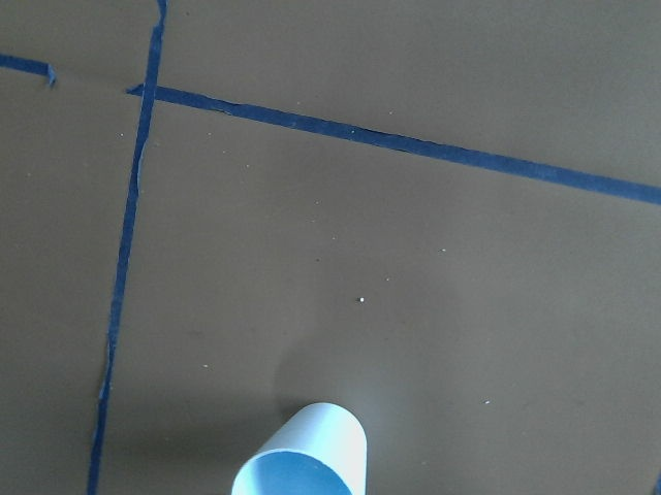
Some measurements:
Depth to the spot at (347, 91), please. Tell me briefly.

Close to 31.7 cm.

The spot at (121, 380) to the spot at (347, 91), how far? Tell me briefly.

Roughly 28.7 cm in a straight line.

Does the spot at (490, 43) appear closer to the camera than the spot at (40, 381) in this picture?

yes

Looking at this photo, what's the depth of the spot at (121, 380)? Answer in a sentence.

The depth is 38.7 cm.

At what distance from the camera does the spot at (415, 91) appear? Answer in a sentence.

It's about 30.8 cm away.

what's the real distance the spot at (415, 91) to the spot at (281, 238)
Tell me briefly.

Straight line: 13.5 cm.

Please estimate how far the spot at (429, 297) lies from the spot at (40, 381). Tell me briefly.

Around 33.4 cm.

Can you tell how far the spot at (429, 297) is from the camera? Answer in a sentence.

I'd say 32.2 cm.

